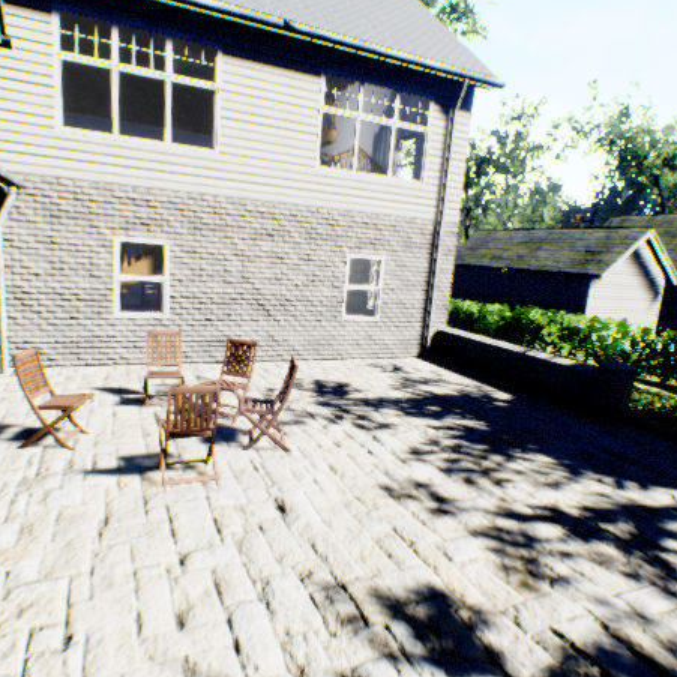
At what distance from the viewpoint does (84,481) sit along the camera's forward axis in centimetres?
495

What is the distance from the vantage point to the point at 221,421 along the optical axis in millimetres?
7009

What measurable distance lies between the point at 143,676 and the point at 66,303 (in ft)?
25.8

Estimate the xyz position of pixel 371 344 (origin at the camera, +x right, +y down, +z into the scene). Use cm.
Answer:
(80, 16, 1208)

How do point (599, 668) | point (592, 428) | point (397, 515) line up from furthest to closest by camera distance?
point (592, 428) > point (397, 515) > point (599, 668)

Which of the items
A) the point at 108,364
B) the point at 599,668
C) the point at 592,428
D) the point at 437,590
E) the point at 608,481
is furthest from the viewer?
the point at 108,364

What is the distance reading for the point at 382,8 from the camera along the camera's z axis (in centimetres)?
1277

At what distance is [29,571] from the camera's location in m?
3.55

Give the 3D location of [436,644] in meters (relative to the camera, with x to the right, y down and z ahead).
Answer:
(0.65, 2.07, 3.24)

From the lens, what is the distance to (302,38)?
9.81 m

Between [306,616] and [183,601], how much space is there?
90cm

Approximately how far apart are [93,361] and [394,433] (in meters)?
6.20

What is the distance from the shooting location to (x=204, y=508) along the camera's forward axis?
4.64m

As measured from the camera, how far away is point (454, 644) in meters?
3.25

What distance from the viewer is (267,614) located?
3.35 meters

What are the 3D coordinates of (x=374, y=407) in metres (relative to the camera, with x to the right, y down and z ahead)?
(0.60, 1.19, 8.25)

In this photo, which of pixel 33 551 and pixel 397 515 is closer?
pixel 33 551

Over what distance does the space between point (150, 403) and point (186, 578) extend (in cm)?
413

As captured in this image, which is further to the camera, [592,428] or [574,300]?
[574,300]

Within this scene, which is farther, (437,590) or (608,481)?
(608,481)

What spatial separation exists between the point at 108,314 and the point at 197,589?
282 inches

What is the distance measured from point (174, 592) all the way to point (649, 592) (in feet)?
12.5

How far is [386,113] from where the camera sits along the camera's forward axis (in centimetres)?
1525
